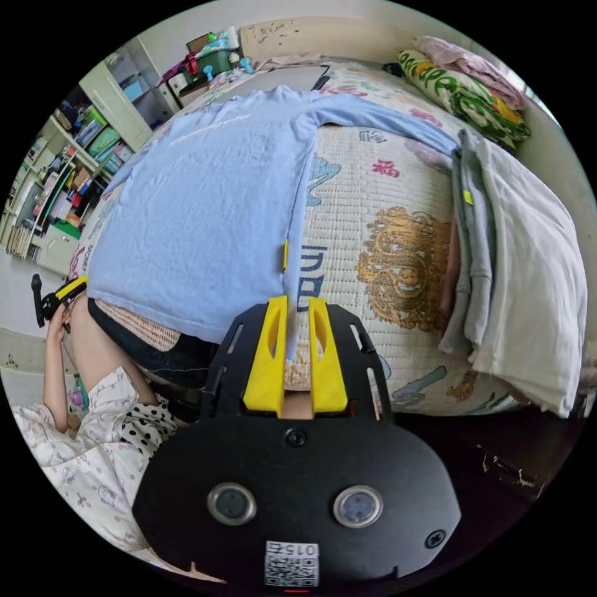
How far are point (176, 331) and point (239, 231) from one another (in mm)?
359

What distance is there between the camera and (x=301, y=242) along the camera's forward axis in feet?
1.591

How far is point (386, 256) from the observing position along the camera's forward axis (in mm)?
445

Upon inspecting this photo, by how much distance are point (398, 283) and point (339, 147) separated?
601 millimetres

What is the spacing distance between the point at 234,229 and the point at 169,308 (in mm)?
314

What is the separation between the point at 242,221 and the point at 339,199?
30.7 cm

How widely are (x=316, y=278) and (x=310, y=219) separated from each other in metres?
0.190

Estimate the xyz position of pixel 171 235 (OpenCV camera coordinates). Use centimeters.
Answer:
(-46.2, -25.2, 50.9)

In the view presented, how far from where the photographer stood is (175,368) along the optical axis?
1.516 ft

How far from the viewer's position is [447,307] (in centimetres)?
32.0

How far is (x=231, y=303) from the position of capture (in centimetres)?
45.0

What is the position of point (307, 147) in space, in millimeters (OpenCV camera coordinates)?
(28, -607, 523)

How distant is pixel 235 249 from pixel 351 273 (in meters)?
0.328

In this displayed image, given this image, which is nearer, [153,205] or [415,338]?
[415,338]

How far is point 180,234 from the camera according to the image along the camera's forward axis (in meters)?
0.504

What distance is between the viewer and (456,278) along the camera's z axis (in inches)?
12.51

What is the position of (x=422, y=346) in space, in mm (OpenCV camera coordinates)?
(327, 107, 401)

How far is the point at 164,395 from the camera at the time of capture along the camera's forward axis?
925 mm

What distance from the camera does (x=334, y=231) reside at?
0.476 m
